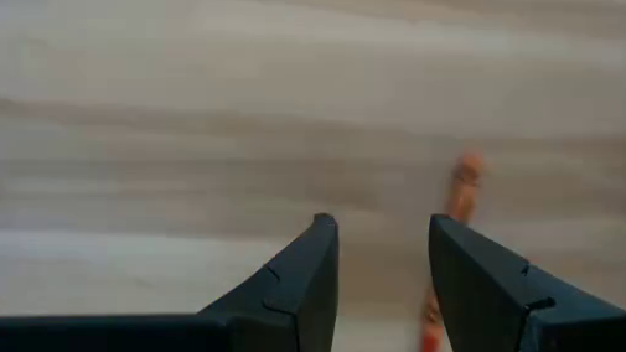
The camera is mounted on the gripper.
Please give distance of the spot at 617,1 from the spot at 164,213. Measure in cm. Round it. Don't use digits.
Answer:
Twenty-three centimetres
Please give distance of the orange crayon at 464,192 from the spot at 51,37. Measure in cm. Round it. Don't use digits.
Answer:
Nineteen centimetres
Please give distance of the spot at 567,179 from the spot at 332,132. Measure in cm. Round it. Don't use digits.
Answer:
Eleven centimetres
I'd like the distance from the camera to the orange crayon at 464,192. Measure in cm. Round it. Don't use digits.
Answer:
Seventeen centimetres
